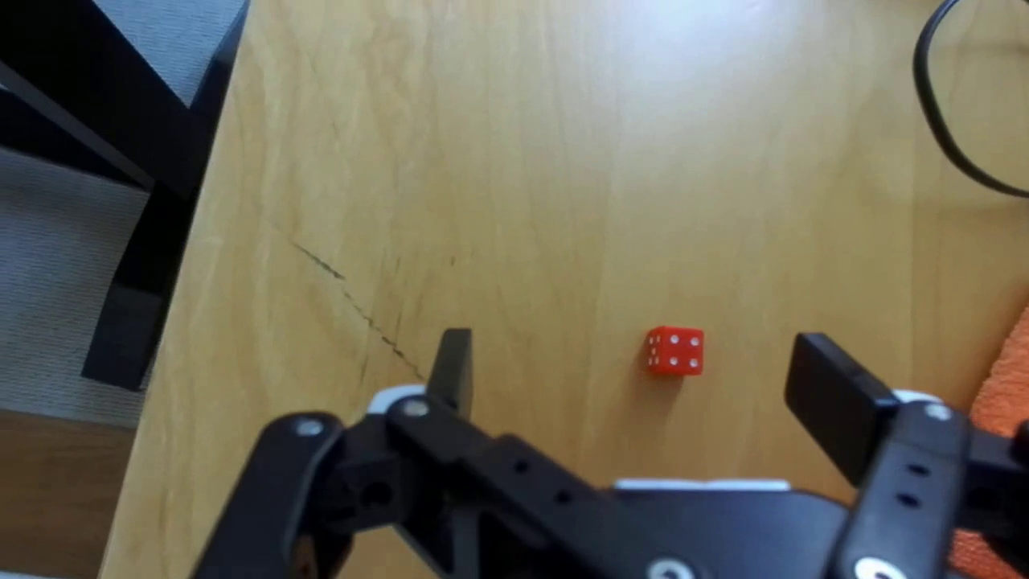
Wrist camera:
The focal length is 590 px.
For the die at [675, 350], the width is 2 centimetres.
